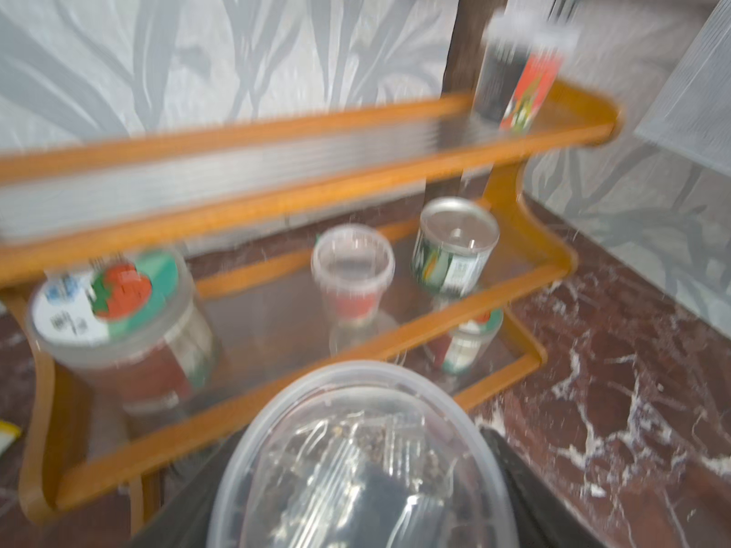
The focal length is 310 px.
The range from the camera to the spot at pixel (652, 159) is 59.2 cm.
The estimated depth of the spot at pixel (643, 322) from the camera is 51.9 cm.
The spot at pixel (311, 350) sits 27.0 cm from the camera.
